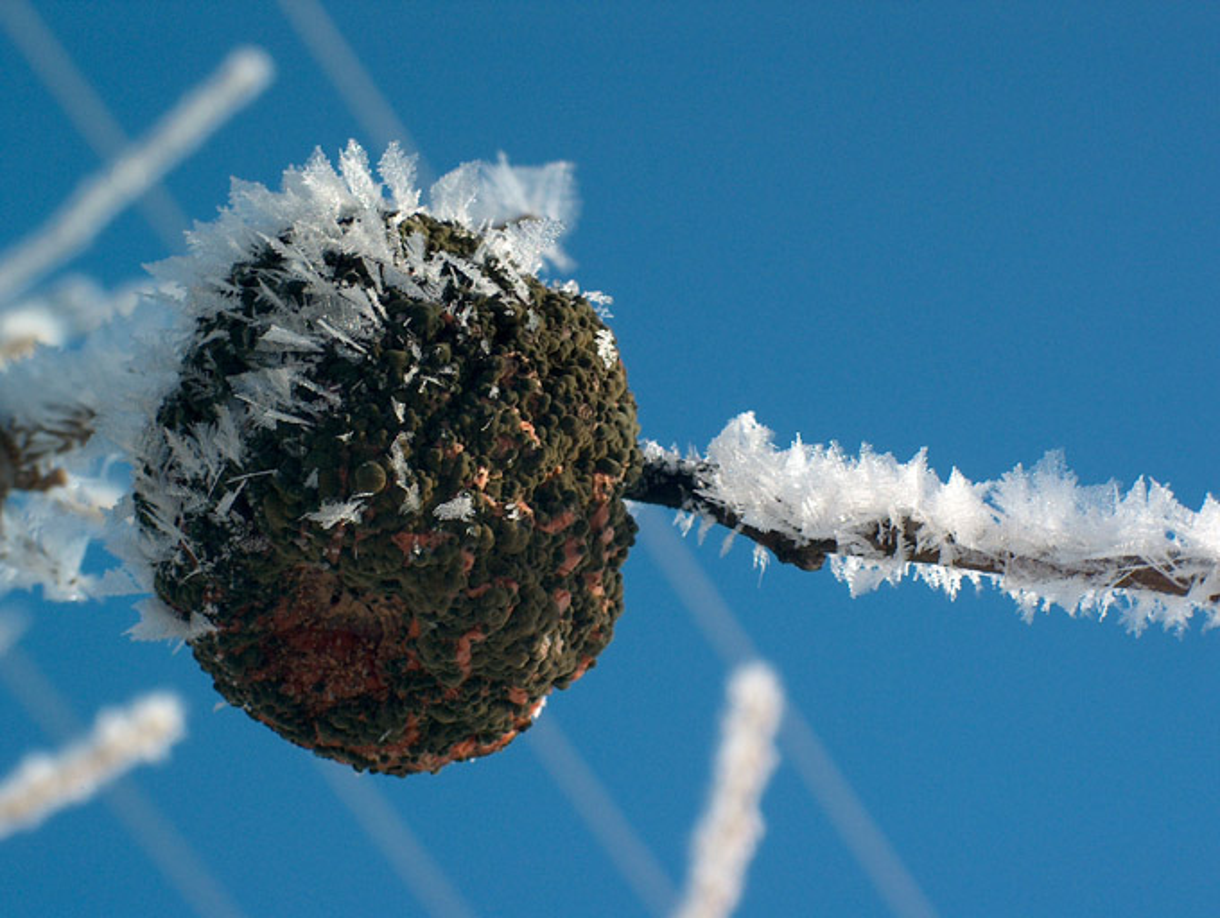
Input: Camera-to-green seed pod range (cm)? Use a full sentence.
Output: In this image, the depth of the green seed pod is roughly 7.7 cm.
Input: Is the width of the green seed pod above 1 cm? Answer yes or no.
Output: yes
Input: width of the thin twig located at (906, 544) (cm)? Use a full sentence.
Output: Measured across, the thin twig located at (906, 544) comes to 0.2 cm.
